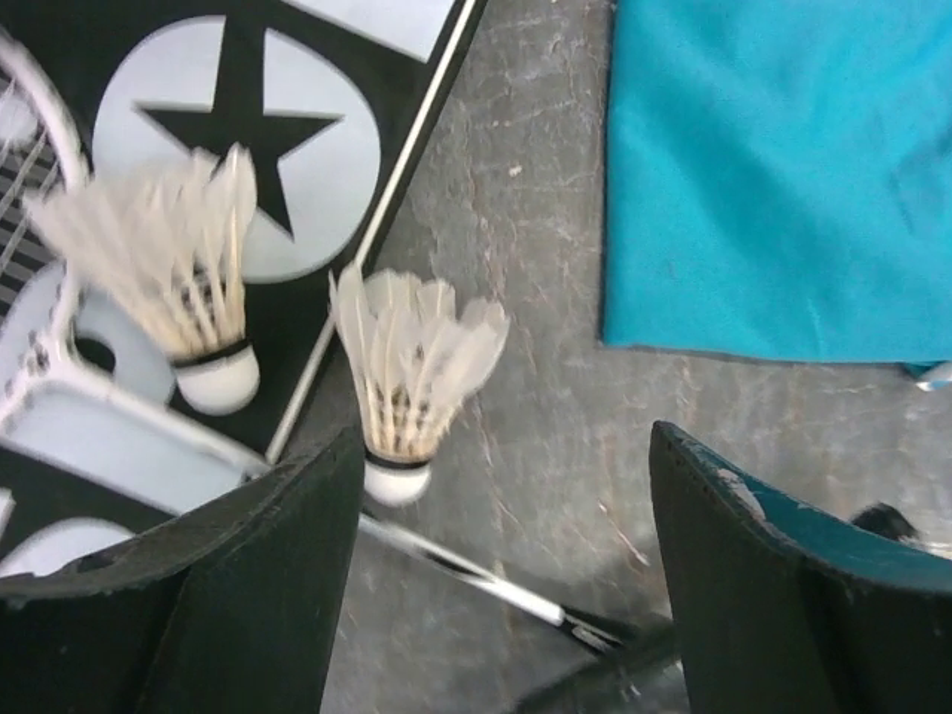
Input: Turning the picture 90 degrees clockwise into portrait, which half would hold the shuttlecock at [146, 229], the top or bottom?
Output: Top.
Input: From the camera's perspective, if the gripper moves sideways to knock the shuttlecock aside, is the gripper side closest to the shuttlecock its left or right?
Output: Left.
